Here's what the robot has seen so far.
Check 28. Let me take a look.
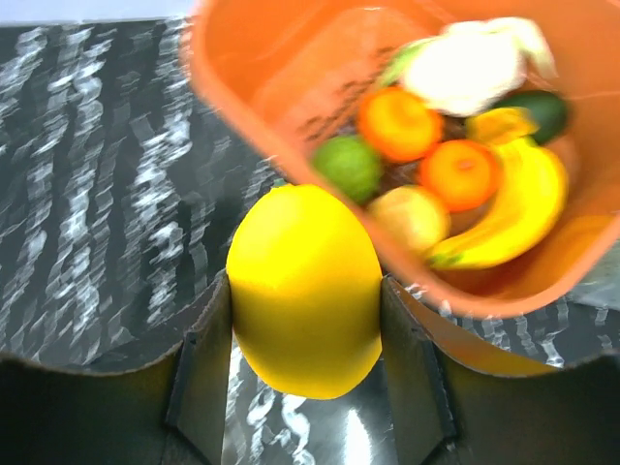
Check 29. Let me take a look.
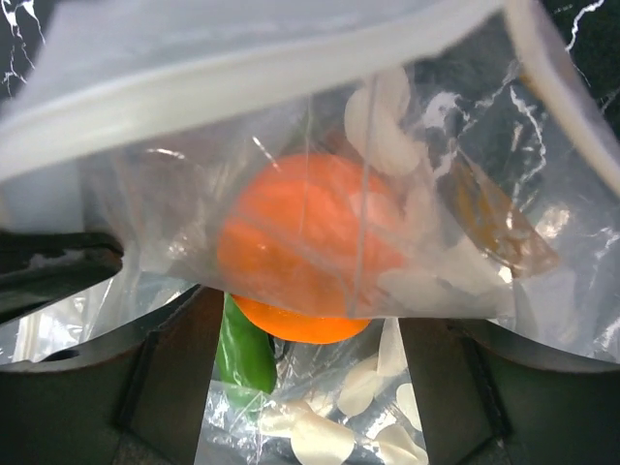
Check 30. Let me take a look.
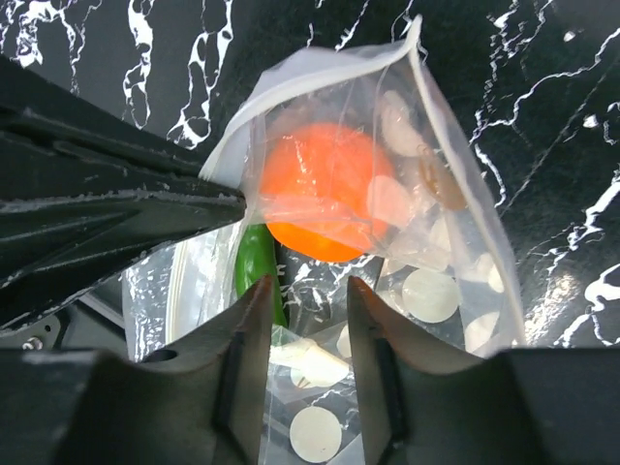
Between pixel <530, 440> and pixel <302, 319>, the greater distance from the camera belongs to pixel <302, 319>.
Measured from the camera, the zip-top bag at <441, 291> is 245 mm away.
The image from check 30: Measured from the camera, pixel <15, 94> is 74 mm away.
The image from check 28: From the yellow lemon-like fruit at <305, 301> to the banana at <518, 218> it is 285 mm.
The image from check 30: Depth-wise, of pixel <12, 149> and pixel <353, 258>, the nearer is pixel <12, 149>.
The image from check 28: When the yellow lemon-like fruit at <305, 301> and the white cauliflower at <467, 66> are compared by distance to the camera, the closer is the yellow lemon-like fruit.
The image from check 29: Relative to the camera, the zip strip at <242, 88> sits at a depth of 174 mm.
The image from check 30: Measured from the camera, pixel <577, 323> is 233 mm away.
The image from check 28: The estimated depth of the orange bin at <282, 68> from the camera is 468 mm.
